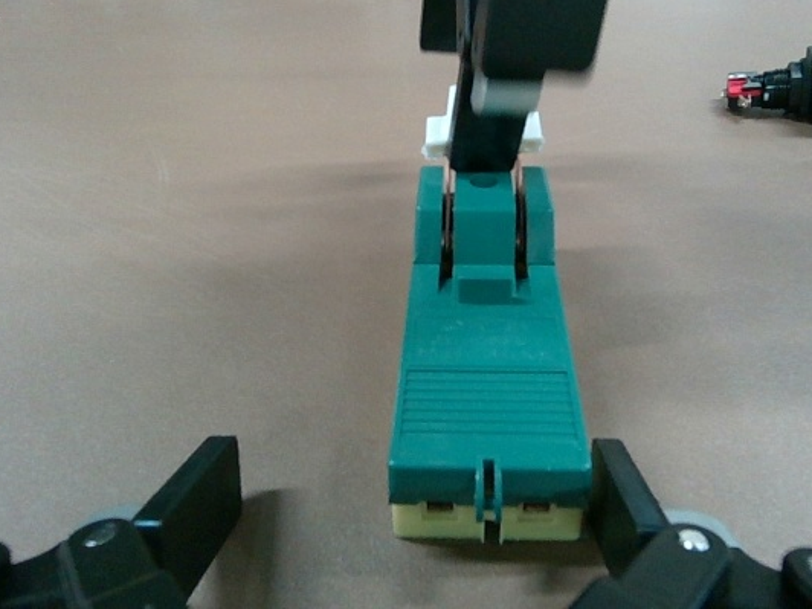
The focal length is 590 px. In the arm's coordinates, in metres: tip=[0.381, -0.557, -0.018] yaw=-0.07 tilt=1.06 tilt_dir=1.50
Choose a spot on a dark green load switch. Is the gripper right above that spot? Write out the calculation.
Dark green load switch: pixel (487, 351)
Going straight down, the gripper lands at: (413, 472)
Error right in the picture ≈ 0.021 m
Error up in the picture ≈ 0.007 m
Picture right, in the arm's axes = (cos(yaw), sin(yaw)) = (cos(-0.07), sin(-0.07)) = (0.998, -0.070)
Picture up, in the arm's axes = (-sin(yaw), cos(yaw)) = (0.070, 0.998)
Move = error right * picture right + error up * picture up = 0.021 * (0.998, -0.070) + 0.007 * (0.070, 0.998) = (0.021, 0.006) m
Goal = tip + move = (0.381, -0.557) + (0.021, 0.006) = (0.402, -0.551) m
Length of the move = sqrt(0.021^2 + 0.006^2) = 0.022 m
Lined up (within 0.02 m)? 0.022 >= 0.02, so no
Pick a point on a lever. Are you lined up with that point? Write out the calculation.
Lever: pixel (438, 138)
Going straight down, the gripper lands at: (413, 472)
Error right in the picture ≈ 0.009 m
Error up in the picture ≈ 0.086 m
Picture right, in the arm's axes = (cos(yaw), sin(yaw)) = (cos(-0.07), sin(-0.07)) = (0.998, -0.070)
Picture up, in the arm's axes = (-sin(yaw), cos(yaw)) = (0.070, 0.998)
Move = error right * picture right + error up * picture up = 0.009 * (0.998, -0.070) + 0.086 * (0.070, 0.998) = (0.015, 0.085) m
Goal = tip + move = (0.381, -0.557) + (0.015, 0.085) = (0.396, -0.472) m
Length of the move = sqrt(0.015^2 + 0.085^2) = 0.086 m
Lined up (within 0.02 m)? 0.086 >= 0.02, so no
